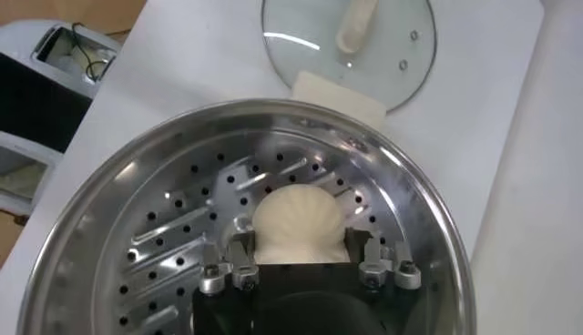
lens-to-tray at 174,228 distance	10.3 inches
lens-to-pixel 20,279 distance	14.4 inches
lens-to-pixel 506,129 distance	19.0 inches
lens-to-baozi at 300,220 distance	9.1 inches
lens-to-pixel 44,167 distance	37.0 inches
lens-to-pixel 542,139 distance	19.0 inches
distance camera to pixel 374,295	5.7 inches
